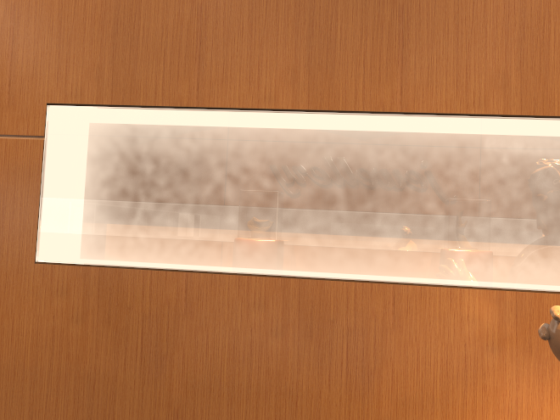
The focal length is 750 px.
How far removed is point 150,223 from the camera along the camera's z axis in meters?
1.87

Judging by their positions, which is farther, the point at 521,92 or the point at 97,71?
the point at 97,71

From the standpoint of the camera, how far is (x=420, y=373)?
5.80 ft

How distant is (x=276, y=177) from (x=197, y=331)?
42 centimetres

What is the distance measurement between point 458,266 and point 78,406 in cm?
98

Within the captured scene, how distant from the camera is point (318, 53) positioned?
1827mm

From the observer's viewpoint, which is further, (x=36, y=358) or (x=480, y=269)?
(x=36, y=358)

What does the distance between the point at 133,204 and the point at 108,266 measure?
17cm

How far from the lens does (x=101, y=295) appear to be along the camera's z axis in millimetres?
1871

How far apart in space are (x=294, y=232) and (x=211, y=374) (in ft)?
1.30

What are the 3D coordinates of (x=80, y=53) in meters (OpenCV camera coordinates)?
(-0.51, -0.40, 1.90)

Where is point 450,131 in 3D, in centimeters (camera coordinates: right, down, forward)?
(40, -19, 179)

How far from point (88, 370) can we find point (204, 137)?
0.64 metres

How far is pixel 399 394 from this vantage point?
1.77 metres

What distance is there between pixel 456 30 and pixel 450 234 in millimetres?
486

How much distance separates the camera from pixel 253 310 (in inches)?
71.7

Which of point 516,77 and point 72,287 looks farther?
point 72,287

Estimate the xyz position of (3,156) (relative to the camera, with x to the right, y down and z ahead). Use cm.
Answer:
(-71, -14, 192)

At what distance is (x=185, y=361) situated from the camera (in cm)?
184

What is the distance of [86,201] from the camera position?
6.20 feet

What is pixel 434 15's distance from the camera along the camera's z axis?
1.80 m
